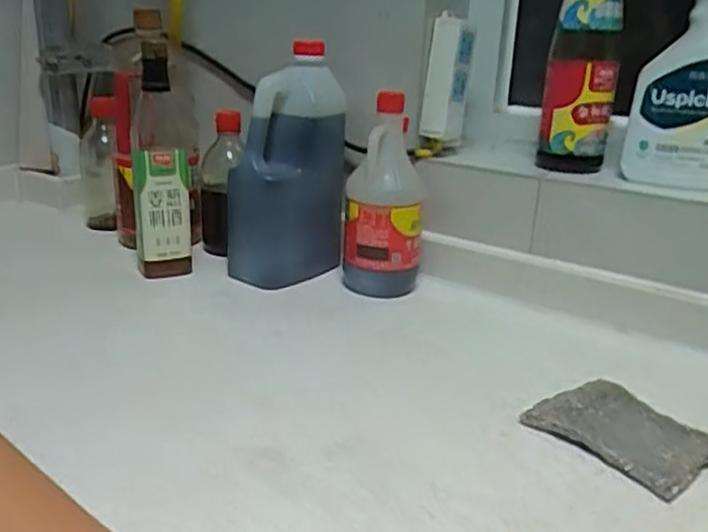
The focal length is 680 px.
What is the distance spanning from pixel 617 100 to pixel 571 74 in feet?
0.18

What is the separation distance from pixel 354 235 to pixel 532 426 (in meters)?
0.28

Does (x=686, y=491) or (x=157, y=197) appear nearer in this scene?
(x=686, y=491)

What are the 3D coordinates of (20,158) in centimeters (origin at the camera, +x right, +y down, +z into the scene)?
(-58.6, -18.8, 115.0)

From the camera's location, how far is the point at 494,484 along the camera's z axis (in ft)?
1.46

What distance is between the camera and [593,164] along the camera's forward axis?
74.6 centimetres

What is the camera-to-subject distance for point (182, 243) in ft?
2.51

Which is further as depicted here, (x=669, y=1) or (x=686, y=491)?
(x=669, y=1)

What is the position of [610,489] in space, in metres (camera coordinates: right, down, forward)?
(0.166, 0.145, 0.452)

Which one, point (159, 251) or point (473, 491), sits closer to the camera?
point (473, 491)

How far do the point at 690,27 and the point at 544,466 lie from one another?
47.5 centimetres

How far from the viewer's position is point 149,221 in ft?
2.54

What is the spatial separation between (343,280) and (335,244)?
4.9cm

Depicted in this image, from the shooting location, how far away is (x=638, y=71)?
69.8 centimetres

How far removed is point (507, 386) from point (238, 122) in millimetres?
451

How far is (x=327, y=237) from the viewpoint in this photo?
0.78 metres

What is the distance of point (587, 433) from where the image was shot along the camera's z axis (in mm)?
490

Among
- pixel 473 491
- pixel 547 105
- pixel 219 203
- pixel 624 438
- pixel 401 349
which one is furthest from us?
pixel 219 203

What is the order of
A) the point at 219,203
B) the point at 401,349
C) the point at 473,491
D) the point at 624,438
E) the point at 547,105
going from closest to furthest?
the point at 473,491 → the point at 624,438 → the point at 401,349 → the point at 547,105 → the point at 219,203

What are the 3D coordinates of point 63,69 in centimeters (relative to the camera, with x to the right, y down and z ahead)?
(-43.6, -29.5, 98.5)

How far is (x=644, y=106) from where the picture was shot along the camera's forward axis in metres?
0.68

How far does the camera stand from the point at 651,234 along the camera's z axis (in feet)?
2.31

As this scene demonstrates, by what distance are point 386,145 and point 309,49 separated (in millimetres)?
350
